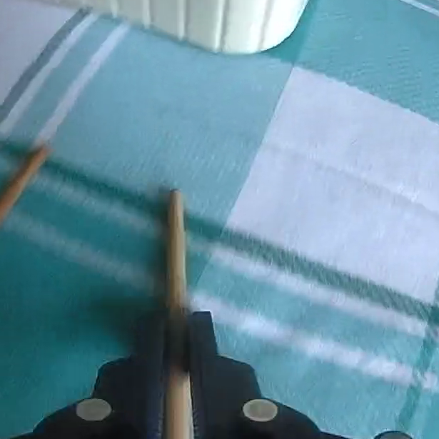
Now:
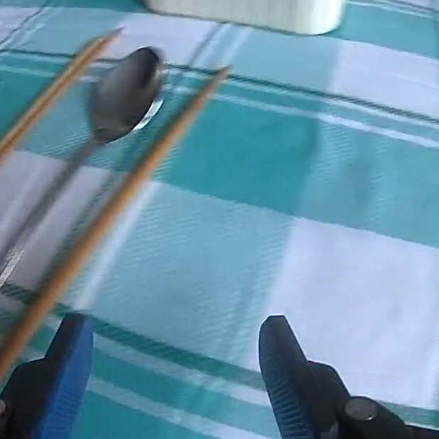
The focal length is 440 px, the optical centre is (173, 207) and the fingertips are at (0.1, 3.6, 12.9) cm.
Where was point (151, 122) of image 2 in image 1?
out of view
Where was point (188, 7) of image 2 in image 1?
out of view
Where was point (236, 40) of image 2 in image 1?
[91, 61]
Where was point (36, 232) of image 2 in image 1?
out of view
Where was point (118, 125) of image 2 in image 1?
out of view
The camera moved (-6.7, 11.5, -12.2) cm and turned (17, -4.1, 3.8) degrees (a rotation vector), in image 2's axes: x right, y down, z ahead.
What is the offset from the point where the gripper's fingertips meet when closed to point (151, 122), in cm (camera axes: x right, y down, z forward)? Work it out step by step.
In image 1: out of view, so can't triangulate
Depth ≈ 24.6 cm
Right of the camera = (x − centre x) × depth ÷ focal length = (151 − 173) × 24.6 ÷ 440 = -1.2 cm
Down from the camera = (y − centre y) × depth ÷ focal length = (122 − 207) × 24.6 ÷ 440 = -4.8 cm
From the fingertips = (right, down, depth) − fingertips = (-1.2, -4.8, 24.6) − (0.1, 3.6, 12.9) = (-1.3, -8.4, 11.7) cm
Would the fingertips close on that exact spot? no
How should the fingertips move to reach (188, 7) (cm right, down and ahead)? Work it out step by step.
In image 1: out of view, so can't triangulate
Depth ≈ 31.7 cm
Right of the camera ≈ 1.2 cm
Down from the camera ≈ -15.5 cm
From the fingertips = (right, down, depth) − fingertips = (1.2, -15.5, 31.7) − (0.1, 3.6, 12.9) = (1.1, -19.1, 18.8) cm
Would the fingertips close on that exact spot? no
